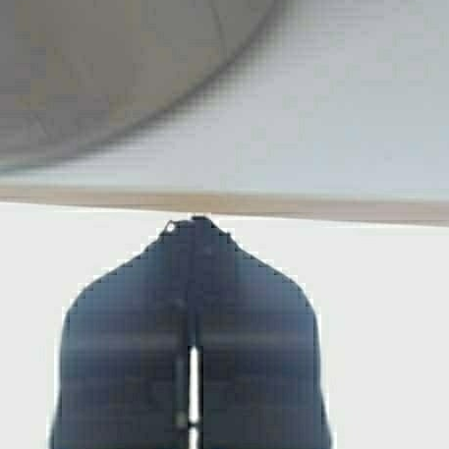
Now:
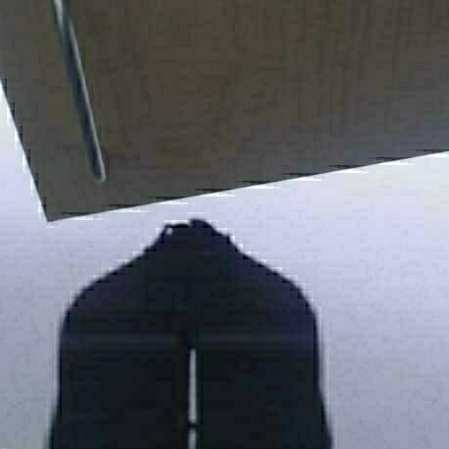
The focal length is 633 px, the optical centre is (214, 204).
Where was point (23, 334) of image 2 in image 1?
out of view
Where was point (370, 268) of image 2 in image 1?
[397, 416]
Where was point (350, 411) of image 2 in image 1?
out of view
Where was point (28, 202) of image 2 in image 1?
out of view
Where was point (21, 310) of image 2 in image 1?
out of view
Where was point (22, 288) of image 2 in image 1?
out of view
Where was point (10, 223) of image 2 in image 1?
out of view
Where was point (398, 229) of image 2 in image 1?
[433, 349]
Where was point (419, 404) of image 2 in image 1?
out of view
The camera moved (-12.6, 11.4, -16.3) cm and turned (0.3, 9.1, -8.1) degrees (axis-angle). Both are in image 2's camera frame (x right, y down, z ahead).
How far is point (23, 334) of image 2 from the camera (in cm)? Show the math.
In image 1: out of view, so can't triangulate
Depth by eye ≈ 62.1 cm
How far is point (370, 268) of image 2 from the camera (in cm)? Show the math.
In image 1: (397, 416)
Lens distortion: small
Corrected for the turn = (397, 416) rotated by (-0.3, -9.1, 8.1) degrees = (262, 430)
Shift in y = 430 - 268 = 162 px
Pixels from centre = 430 - 204 = 226 px
Depth = (focal length * move down - pixels from centre * move ahead) / shift = (633 * 11.4 - 226 * (-16.3)) / 162 = (7216.2 - (-3683.8)) / 162 = 10900 / 162 = 67.3 cm
